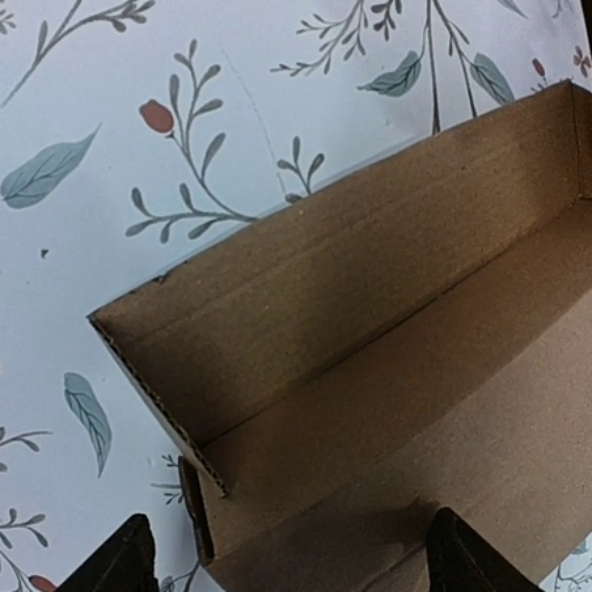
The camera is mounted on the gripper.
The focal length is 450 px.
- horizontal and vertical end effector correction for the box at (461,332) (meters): right by 0.047; up by 0.032
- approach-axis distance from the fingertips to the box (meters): 0.039
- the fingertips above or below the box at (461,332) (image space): below
